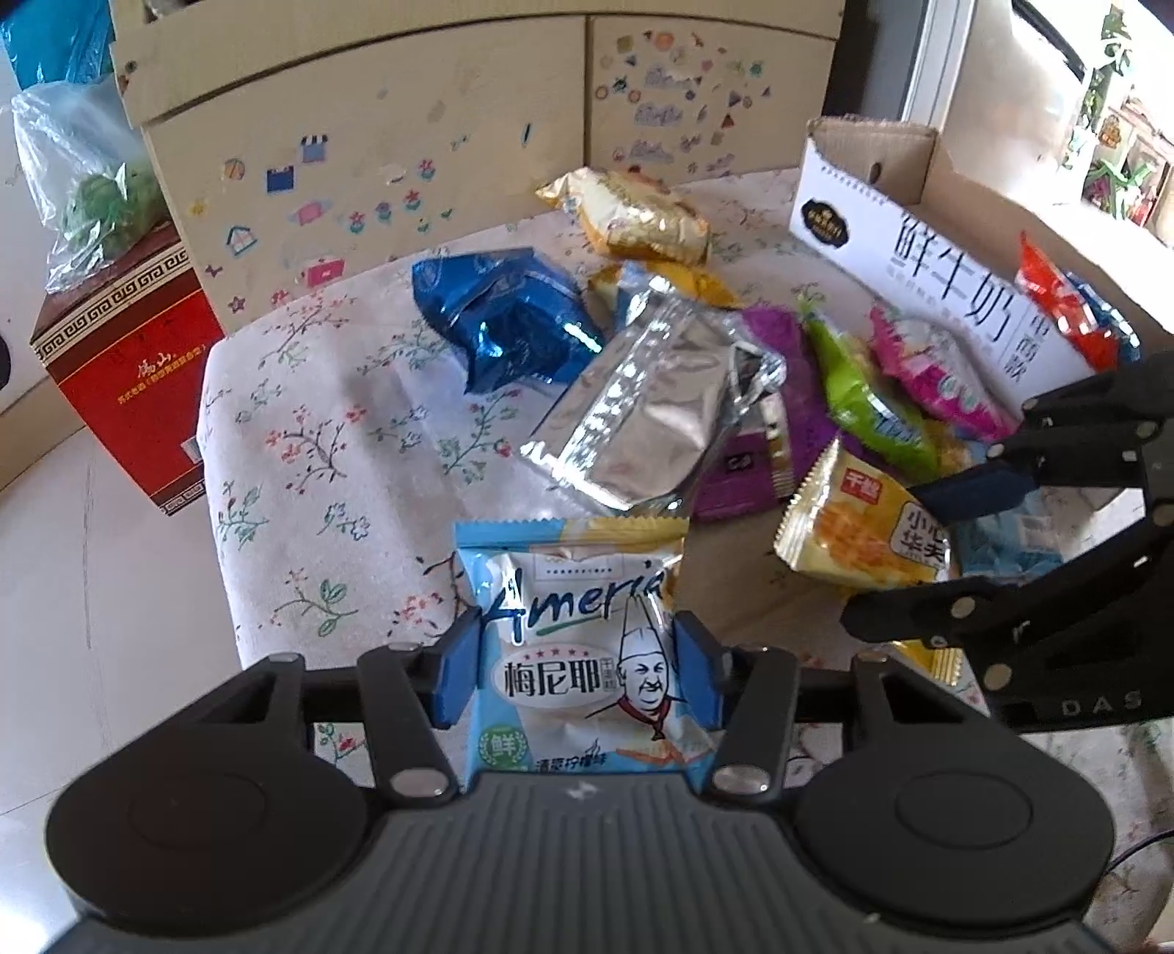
The overall length of the silver packet located at (633,435) works out to 8.1 cm.
Comparing the silver packet located at (633,435) with the cardboard box located at (124,343), the nearer to the camera is the silver packet.
